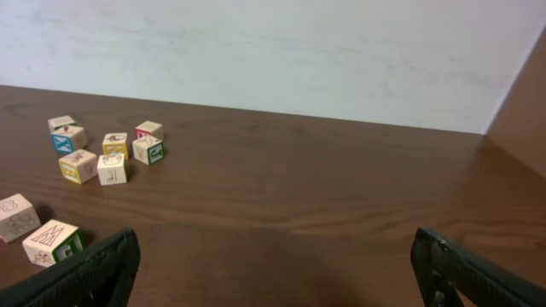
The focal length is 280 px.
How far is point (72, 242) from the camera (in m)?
0.256
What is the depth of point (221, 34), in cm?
52.8
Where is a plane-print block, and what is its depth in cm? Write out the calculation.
Position in the image: (78, 163)
Endpoints: (74, 153), (86, 180)
Size in pixels = √((86 - 74)² + (180 - 153)²) = 30 px
True size ≈ 3.8 cm
Depth = focal length · true size / size in pixels = 280 · 3.8 / 30 = 35.5 cm
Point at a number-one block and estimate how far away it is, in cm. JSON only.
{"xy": [55, 242], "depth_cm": 24.1}
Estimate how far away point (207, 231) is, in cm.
31.1
